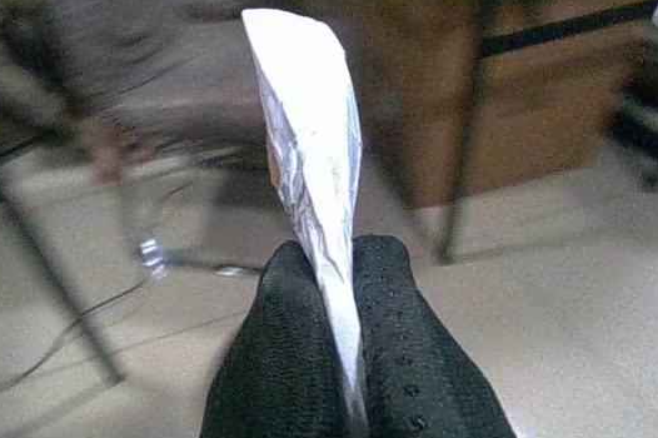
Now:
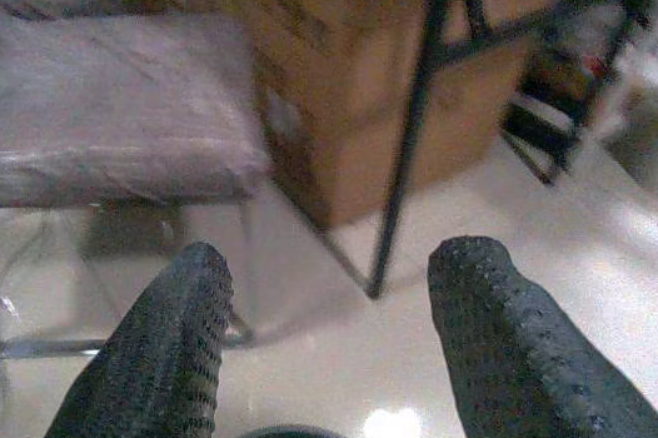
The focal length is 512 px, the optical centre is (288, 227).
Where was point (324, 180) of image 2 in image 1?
[413, 160]
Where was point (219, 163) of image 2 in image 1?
hidden
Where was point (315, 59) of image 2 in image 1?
[410, 55]
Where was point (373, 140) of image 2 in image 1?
[456, 127]
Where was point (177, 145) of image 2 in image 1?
hidden
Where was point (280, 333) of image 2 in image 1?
hidden
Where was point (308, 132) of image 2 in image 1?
[403, 118]
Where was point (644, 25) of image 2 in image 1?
out of view
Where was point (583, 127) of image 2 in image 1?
out of view
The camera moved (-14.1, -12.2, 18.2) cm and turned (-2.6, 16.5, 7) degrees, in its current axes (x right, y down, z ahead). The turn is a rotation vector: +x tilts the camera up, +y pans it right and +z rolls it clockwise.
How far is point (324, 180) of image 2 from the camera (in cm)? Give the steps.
In image 1: (413, 160)
Lens distortion: small
With the camera's turn undone = (413, 160) rotated by (2.6, -16.5, -7) degrees = (254, 133)
Shift in x = 254 − 324 = -70 px
Pixels from centre = 254 − 288 = -34 px
Depth = (focal length × move right − pixels from centre × move ahead) / shift = (512 × (-14.1) − (-34) × 18.2) / (-70) = (-7219.2 − (-618.8)) / (-70) = -6600.4 / (-70) = 94.3 cm
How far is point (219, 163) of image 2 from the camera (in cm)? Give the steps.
In image 1: hidden, so can't triangulate
Depth ≈ 55.9 cm
